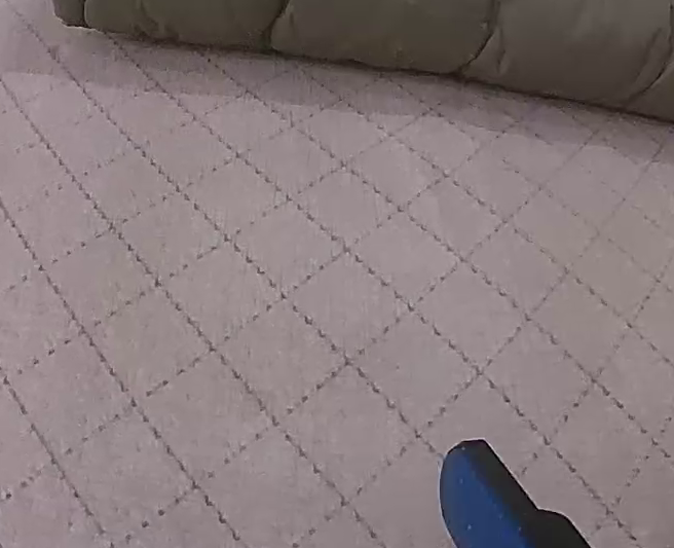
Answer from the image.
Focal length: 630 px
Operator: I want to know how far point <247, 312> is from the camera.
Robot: 233 millimeters
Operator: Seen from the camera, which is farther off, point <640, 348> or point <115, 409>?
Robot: point <640, 348>
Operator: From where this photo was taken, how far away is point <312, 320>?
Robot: 234 millimeters
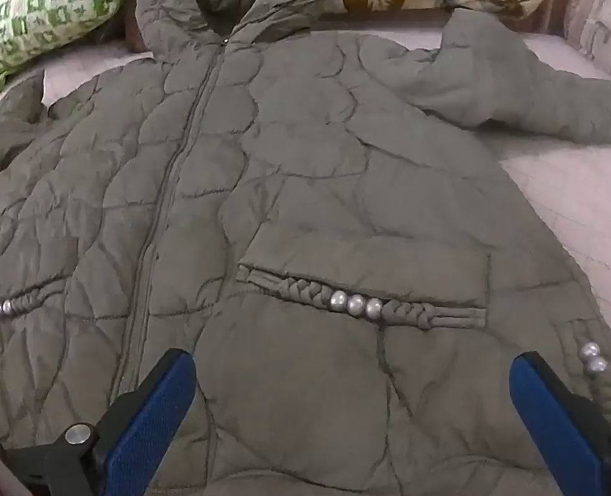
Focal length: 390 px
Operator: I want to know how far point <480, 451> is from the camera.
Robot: 142 millimeters
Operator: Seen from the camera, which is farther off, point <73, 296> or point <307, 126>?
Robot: point <307, 126>
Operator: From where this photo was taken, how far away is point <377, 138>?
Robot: 299 millimeters
